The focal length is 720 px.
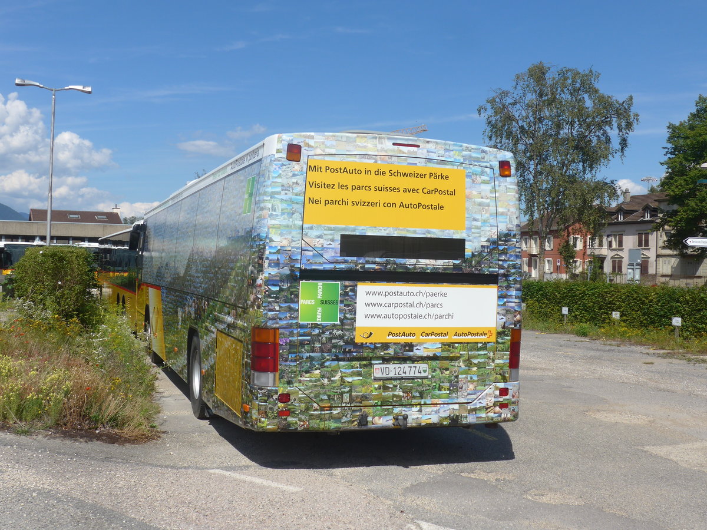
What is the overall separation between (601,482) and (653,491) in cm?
44

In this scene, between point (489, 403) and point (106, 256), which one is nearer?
point (489, 403)

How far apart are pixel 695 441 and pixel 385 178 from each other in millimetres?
4855

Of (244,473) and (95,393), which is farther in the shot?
(95,393)

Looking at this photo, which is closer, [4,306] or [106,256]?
[4,306]

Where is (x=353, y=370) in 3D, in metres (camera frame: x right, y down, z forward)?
(0.00, 0.94, 6.45)

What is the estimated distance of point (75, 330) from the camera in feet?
39.8

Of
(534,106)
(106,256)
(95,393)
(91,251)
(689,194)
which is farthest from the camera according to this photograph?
(689,194)

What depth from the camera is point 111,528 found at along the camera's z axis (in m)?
4.69

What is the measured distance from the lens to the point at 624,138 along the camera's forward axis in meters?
46.2

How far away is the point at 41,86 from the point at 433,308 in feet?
97.3

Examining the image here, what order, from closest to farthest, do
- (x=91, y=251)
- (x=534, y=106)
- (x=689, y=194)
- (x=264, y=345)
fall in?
(x=264, y=345) → (x=91, y=251) → (x=534, y=106) → (x=689, y=194)

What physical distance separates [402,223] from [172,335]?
5369 millimetres

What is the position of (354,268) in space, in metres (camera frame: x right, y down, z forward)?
(0.01, 0.03, 6.43)

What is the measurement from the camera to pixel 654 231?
62.9 metres

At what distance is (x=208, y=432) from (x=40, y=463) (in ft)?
8.01

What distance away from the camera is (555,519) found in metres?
5.33

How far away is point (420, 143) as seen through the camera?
679cm

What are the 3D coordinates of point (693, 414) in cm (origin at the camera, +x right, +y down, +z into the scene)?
(476, 209, 1009)

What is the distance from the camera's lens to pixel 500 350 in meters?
6.88

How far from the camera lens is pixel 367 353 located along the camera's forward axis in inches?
255

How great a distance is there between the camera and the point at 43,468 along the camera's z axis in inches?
225

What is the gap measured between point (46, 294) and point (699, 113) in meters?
57.5
